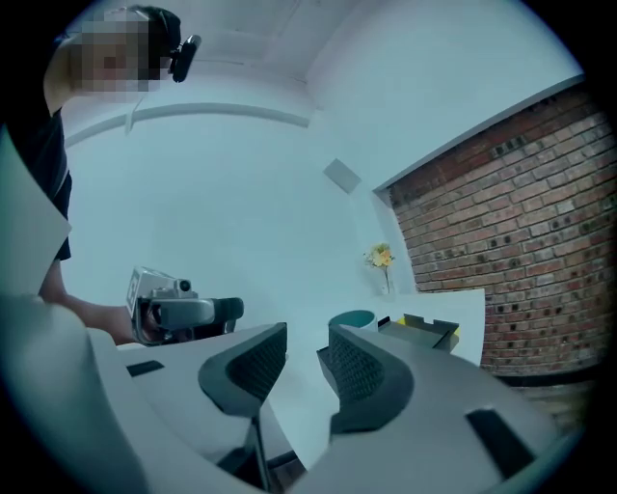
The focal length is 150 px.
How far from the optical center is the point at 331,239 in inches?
30.57

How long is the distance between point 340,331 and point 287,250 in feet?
1.898

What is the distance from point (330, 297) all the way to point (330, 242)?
28.5 cm

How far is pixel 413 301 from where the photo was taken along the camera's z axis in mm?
583

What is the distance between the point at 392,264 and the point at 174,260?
1009 millimetres

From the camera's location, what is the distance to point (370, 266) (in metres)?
0.719

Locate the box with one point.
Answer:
(424, 334)

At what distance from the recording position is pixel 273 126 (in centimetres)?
79.1

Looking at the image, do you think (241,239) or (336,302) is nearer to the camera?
(241,239)

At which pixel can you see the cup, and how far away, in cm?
(351, 318), 23.3 cm

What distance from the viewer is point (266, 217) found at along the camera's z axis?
0.643 m

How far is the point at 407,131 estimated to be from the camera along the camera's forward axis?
54.4cm

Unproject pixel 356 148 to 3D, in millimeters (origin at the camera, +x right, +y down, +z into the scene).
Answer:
(312, -676, 831)

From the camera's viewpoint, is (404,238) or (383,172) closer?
(383,172)

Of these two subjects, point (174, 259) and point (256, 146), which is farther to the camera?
point (256, 146)

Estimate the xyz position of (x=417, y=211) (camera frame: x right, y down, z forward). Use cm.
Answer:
(63.1, -22.0, 71.8)

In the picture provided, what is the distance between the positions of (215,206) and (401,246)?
1022mm

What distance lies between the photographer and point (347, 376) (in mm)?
79

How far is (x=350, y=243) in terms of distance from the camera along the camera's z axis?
832mm
